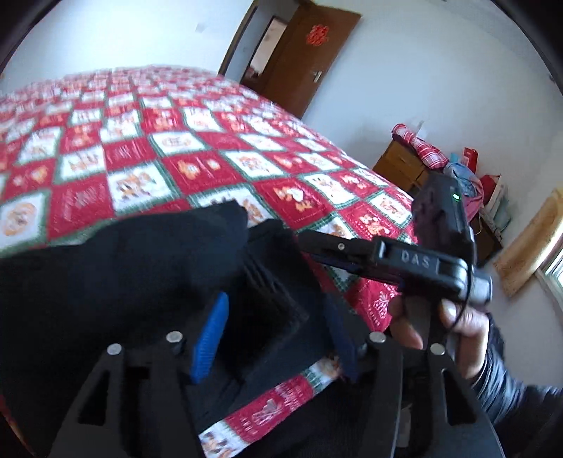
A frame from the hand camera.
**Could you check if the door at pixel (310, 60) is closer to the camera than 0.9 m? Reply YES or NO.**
NO

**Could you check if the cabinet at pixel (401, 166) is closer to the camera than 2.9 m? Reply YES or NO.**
YES

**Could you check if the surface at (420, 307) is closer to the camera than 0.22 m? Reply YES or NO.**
YES

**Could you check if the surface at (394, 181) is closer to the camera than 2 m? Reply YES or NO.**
YES

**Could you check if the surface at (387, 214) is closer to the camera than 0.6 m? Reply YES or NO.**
YES

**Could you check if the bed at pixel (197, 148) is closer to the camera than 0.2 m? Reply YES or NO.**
NO

